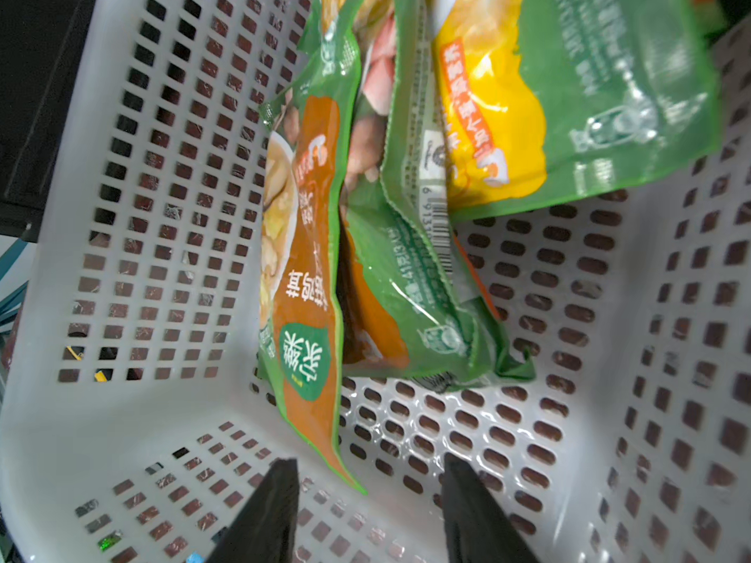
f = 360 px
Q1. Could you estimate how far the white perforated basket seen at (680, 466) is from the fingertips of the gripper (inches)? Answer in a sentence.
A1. The straight-line distance between the gripper tips and the white perforated basket is 3.2 inches.

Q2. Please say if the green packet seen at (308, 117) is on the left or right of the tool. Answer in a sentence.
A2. To reach the green packet seen at (308, 117), the hand has to go left.

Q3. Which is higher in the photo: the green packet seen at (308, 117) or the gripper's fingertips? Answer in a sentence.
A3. In the photo, the green packet seen at (308, 117) appears higher than the gripper's fingertips.

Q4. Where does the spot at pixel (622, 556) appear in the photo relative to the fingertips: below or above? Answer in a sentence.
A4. The spot at pixel (622, 556) appears below the fingertips in the photo.

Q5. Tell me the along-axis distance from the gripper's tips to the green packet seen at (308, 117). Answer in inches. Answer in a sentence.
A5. Projected onto the approach axis, the distance from the fingertips to the green packet seen at (308, 117) comes to 2.8 inches.

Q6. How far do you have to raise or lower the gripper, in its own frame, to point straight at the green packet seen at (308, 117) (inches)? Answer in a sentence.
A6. The TCP, moving up or down in the tool frame to center on the green packet seen at (308, 117), needs to go 3.1 inches up.

